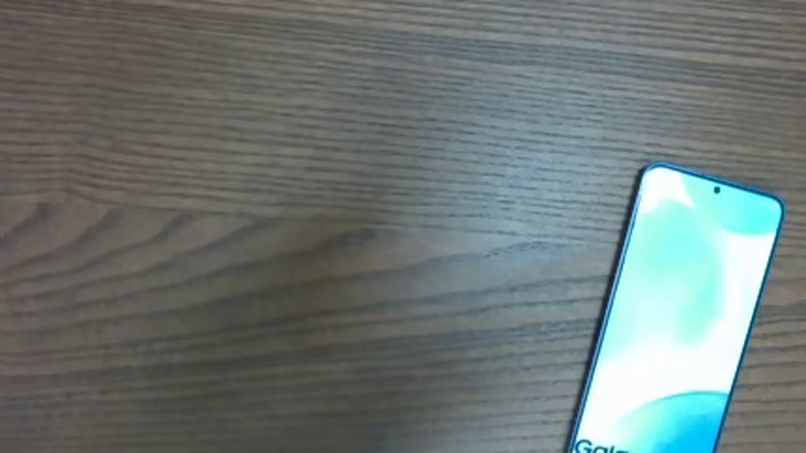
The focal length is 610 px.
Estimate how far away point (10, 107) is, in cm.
26.9
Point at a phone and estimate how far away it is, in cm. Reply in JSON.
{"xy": [704, 223], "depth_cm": 29.8}
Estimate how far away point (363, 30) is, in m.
0.280
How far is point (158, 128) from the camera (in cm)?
27.6
